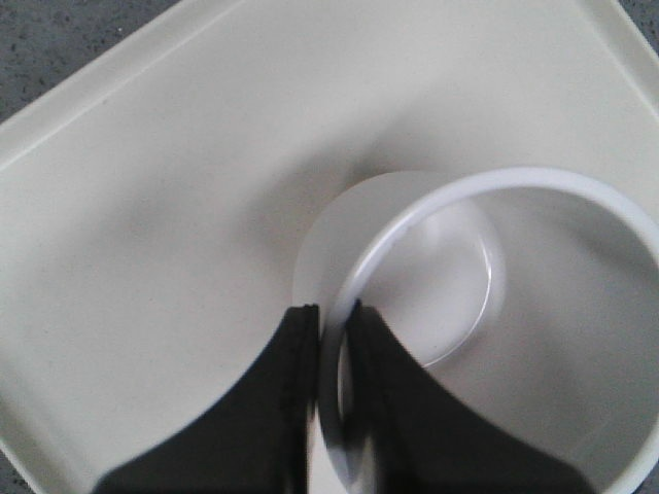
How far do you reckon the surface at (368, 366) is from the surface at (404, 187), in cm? That's roughly 10.5 centimetres.
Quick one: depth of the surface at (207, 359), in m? Around 0.207 metres.
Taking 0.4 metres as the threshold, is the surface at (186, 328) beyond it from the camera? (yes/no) no
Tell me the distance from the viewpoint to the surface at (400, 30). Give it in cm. 22.2 centimetres, roughly.
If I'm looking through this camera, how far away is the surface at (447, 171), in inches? The surface at (447, 171) sits about 8.7 inches away.
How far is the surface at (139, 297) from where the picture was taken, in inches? It's roughly 8.1 inches from the lens.
